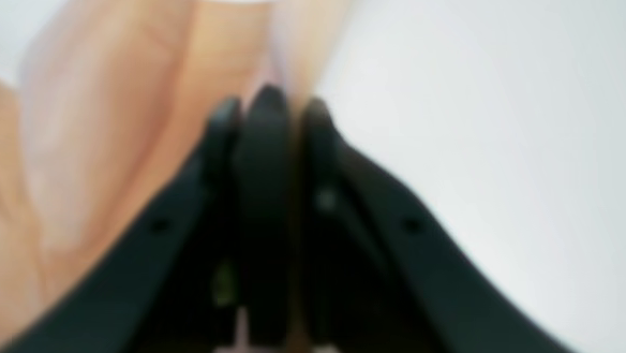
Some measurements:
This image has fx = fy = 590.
How big is the depth gap between pixel (x=577, y=122) and pixel (x=55, y=349)? [centimetres] No need to be exact. Answer: About 12cm
Give the depth of pixel (x=65, y=323) relative to the camera. [centimetres] No need to be exact. Answer: About 7cm
Estimate the distance between the camera and pixel (x=582, y=128). [centimetres] No need to be exact. Answer: About 19cm
Where along the depth axis is pixel (x=582, y=192), counting from the camera? [centimetres] No need to be exact. Answer: About 18cm
